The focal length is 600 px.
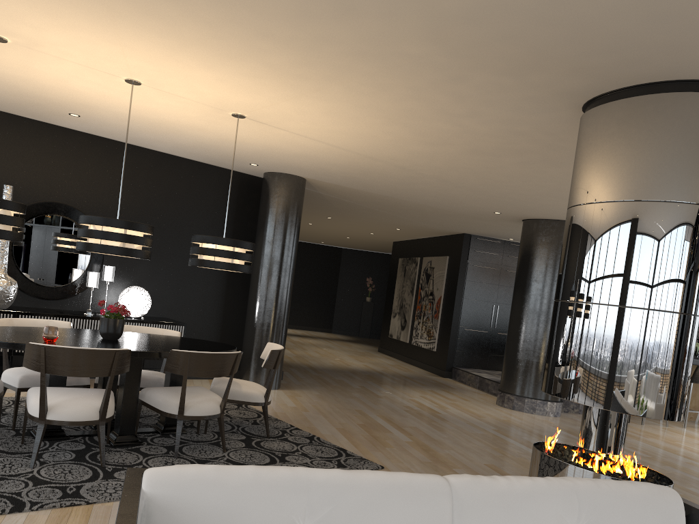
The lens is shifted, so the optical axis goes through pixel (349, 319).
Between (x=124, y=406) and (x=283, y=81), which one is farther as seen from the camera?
(x=124, y=406)

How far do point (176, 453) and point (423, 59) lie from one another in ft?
10.2

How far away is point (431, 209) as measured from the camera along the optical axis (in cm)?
893

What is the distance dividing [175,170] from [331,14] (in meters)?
4.73

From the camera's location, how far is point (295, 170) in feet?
23.9

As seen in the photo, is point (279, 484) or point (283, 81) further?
point (283, 81)

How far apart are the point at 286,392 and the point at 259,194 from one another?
266cm

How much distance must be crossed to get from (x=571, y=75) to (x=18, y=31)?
11.2 ft

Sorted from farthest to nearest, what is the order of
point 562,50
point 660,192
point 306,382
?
1. point 306,382
2. point 660,192
3. point 562,50

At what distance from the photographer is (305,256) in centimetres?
1874

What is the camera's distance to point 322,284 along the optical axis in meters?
19.0

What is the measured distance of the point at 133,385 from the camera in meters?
4.52

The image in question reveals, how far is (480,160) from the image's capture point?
18.4 ft

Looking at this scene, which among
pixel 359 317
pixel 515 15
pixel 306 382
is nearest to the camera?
pixel 515 15

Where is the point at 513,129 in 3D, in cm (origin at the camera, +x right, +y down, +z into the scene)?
(123, -143, 452)

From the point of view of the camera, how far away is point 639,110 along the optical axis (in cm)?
338

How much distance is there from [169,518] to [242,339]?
21.5 feet

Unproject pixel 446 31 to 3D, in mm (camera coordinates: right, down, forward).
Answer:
(490, -1456, 3038)

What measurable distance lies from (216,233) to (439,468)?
4.33 m

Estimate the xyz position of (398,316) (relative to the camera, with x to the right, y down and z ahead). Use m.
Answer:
(1.12, -0.06, 13.81)

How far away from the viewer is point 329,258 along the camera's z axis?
19.0m

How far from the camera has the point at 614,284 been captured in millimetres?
3417
